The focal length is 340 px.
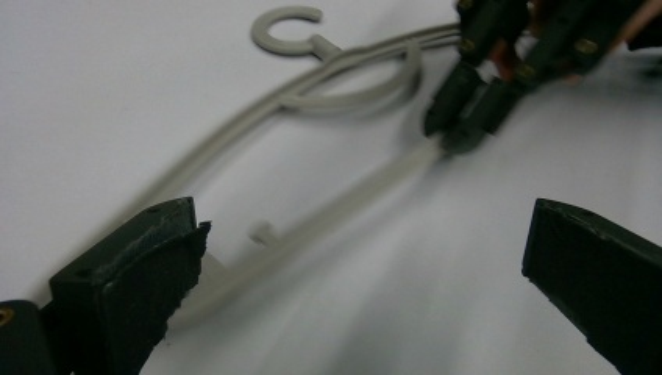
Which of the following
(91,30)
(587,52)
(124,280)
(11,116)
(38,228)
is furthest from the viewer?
(91,30)

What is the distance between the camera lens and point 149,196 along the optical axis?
0.180 meters

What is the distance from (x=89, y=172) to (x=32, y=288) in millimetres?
64

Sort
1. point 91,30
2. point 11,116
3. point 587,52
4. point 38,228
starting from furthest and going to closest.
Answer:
1. point 91,30
2. point 11,116
3. point 38,228
4. point 587,52

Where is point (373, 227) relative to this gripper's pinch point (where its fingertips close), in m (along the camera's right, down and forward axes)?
(0.013, 0.013, 0.062)

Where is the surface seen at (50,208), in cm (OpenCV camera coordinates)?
(-14.4, 1.1, 17.2)

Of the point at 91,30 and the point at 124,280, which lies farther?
the point at 91,30

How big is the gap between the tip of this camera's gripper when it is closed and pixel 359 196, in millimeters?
72

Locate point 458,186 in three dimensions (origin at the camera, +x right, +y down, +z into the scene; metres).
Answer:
(0.073, -0.001, 0.194)

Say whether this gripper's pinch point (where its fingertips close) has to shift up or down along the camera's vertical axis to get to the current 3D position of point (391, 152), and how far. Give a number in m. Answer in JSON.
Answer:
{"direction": "up", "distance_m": 0.029}

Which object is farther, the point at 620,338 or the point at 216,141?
the point at 216,141

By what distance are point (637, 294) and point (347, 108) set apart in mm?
183

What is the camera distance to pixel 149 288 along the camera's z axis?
6.9 cm

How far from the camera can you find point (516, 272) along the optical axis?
166 mm

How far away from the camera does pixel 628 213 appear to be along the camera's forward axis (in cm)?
19.0

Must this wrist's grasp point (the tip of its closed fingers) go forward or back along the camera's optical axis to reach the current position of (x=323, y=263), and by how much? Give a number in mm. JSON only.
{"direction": "forward", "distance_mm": 50}

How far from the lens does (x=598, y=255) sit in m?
0.071

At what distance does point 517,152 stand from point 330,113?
12.1cm

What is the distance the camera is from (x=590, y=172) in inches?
8.09

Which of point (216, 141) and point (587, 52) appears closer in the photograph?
point (587, 52)

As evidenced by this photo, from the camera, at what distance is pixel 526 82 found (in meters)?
0.155

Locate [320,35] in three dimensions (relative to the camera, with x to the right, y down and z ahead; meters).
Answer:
(-0.008, -0.123, 0.272)

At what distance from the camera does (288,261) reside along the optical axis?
163mm

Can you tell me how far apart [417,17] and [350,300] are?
0.254m

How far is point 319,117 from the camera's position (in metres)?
0.219

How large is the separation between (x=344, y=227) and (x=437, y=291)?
0.178ft

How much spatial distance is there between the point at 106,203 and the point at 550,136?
268mm
